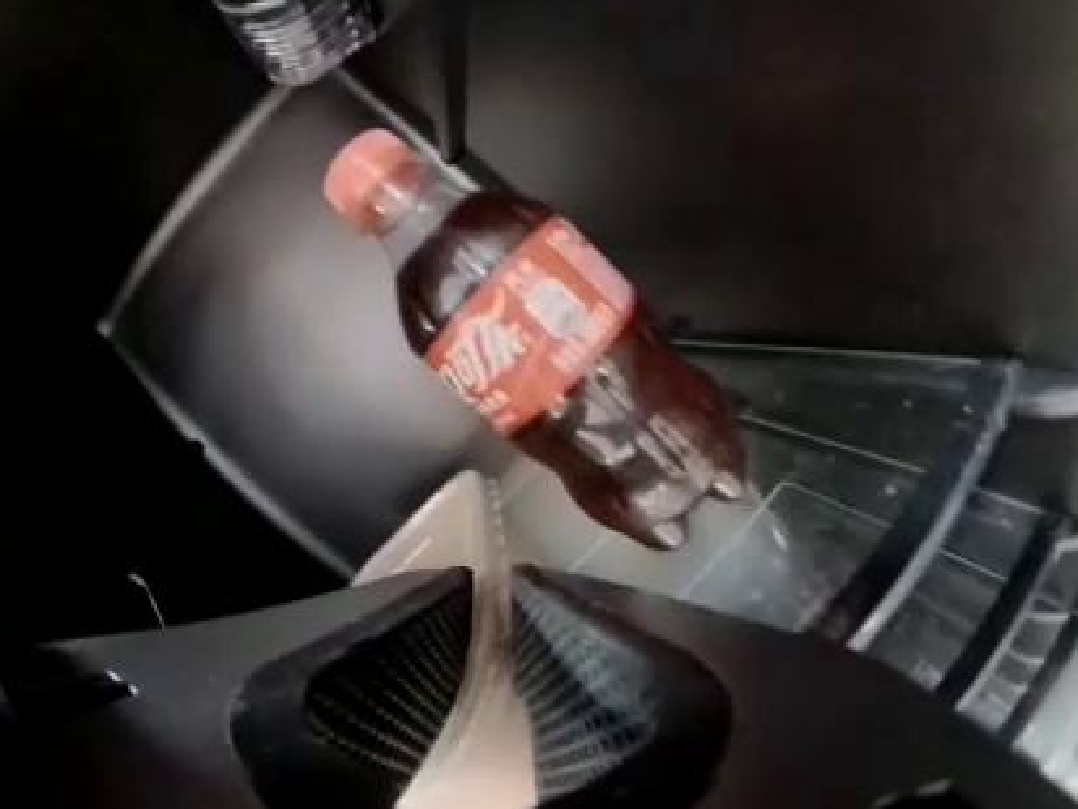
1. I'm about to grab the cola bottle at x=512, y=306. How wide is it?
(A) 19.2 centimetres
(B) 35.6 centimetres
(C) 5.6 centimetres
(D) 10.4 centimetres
(C) 5.6 centimetres
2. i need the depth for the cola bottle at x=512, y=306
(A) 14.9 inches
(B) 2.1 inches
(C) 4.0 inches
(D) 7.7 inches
(C) 4.0 inches
